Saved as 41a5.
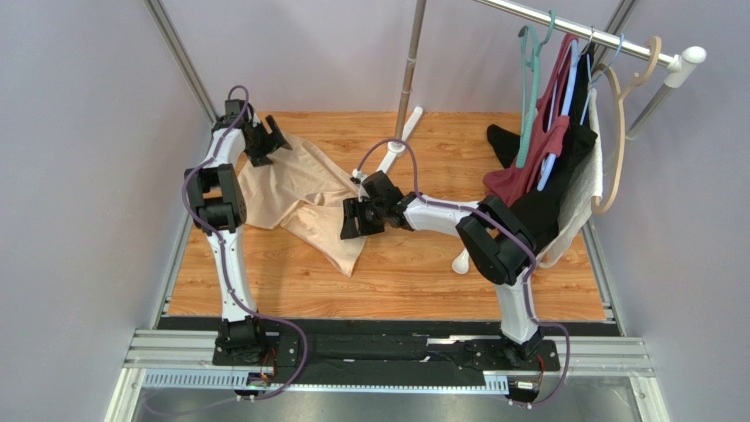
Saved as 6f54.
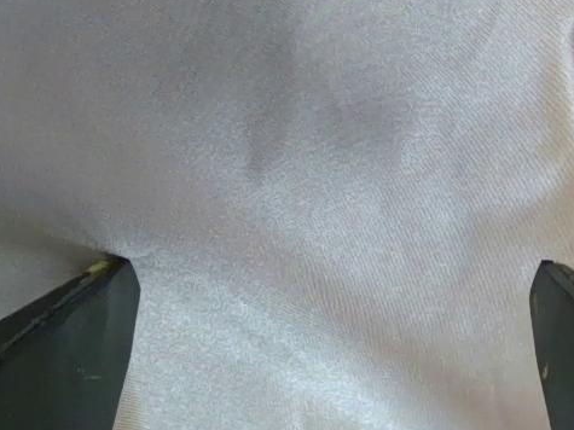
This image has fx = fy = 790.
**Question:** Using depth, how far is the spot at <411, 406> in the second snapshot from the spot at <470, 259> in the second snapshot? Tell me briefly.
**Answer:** About 0.042 meters, straight-line.

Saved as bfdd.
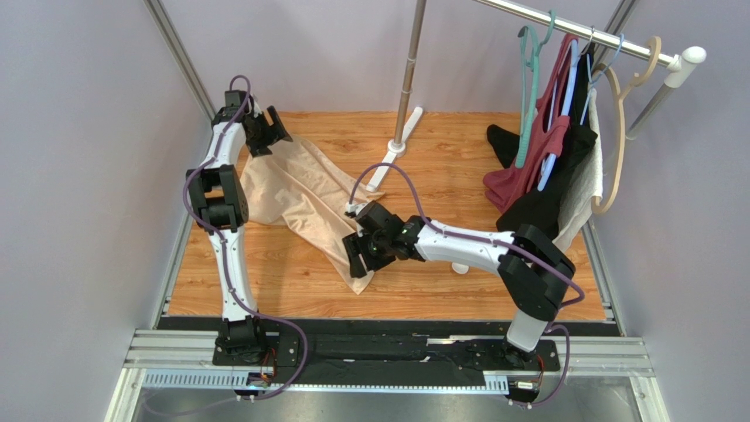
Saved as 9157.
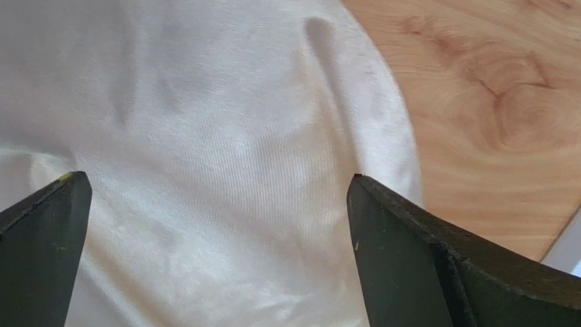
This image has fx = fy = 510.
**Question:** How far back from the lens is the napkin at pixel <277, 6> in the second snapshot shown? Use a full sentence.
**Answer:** The camera is 0.144 meters from the napkin at pixel <277, 6> in the second snapshot shown.

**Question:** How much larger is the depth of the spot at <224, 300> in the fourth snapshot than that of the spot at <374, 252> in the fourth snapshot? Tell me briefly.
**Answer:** 0.102 meters.

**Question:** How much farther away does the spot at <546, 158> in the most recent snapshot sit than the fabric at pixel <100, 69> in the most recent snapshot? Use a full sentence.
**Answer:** The spot at <546, 158> in the most recent snapshot is 0.176 meters farther back.

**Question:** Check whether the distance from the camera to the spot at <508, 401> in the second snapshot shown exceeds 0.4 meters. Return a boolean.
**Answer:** False

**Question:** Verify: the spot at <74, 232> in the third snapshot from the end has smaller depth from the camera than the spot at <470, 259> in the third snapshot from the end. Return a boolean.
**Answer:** True

